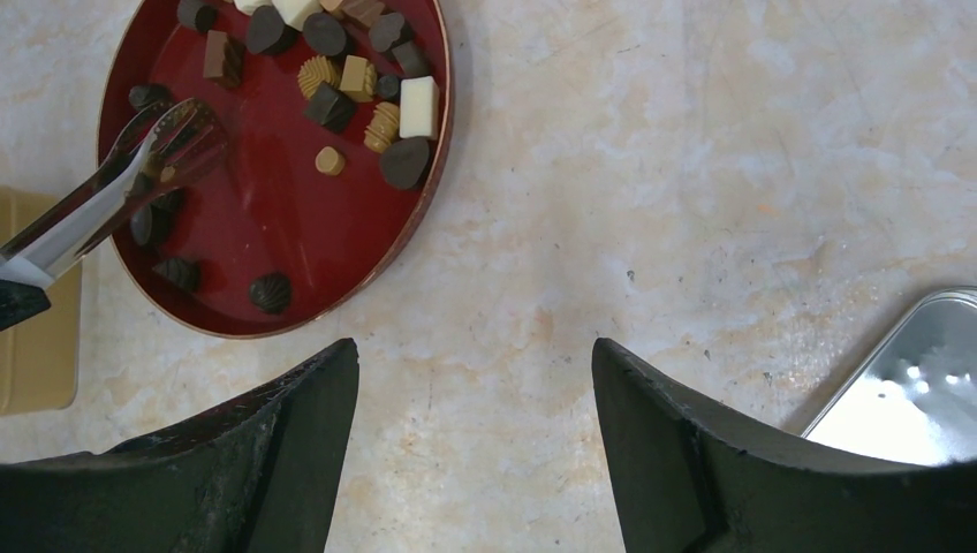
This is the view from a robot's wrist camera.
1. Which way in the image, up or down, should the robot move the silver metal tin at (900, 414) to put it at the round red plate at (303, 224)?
Up
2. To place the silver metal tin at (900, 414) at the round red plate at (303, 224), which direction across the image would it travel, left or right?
Left
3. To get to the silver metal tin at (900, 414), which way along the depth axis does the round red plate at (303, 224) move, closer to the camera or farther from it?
Closer
